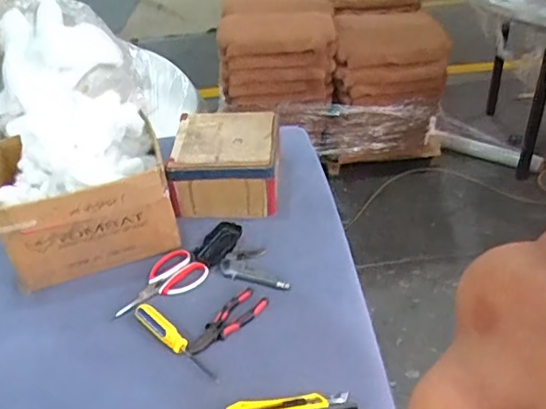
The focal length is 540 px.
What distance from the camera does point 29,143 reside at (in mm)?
939

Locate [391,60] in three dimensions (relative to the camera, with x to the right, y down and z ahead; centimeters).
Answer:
(42.8, -51.9, 194.1)

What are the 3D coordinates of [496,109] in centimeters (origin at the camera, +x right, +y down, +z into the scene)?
(112.5, -48.0, 273.1)

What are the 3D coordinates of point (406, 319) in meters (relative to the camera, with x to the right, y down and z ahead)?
(0.466, 0.403, 1.892)

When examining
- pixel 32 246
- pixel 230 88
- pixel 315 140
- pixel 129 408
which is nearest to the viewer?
pixel 129 408

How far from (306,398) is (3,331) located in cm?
52.4

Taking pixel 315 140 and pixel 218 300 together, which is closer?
pixel 218 300

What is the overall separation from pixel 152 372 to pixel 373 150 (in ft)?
5.872

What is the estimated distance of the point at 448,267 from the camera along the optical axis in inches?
77.28

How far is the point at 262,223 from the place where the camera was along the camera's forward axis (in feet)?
3.561

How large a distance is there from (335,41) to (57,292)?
60.26 inches

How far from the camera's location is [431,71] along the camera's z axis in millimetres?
2231

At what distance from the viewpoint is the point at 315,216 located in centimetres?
108.3

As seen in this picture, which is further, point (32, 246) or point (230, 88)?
point (230, 88)

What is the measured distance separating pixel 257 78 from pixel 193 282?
4.301 ft

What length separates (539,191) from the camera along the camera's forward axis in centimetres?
224.6

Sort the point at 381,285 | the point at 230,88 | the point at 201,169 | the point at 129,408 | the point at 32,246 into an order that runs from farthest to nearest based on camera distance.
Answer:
the point at 230,88 → the point at 381,285 → the point at 201,169 → the point at 32,246 → the point at 129,408

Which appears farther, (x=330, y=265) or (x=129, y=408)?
(x=330, y=265)

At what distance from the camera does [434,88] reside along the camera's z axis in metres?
2.328

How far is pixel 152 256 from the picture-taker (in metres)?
1.003

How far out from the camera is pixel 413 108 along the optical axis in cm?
225.1

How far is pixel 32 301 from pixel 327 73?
1.477 meters

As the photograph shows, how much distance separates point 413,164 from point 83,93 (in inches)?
57.36
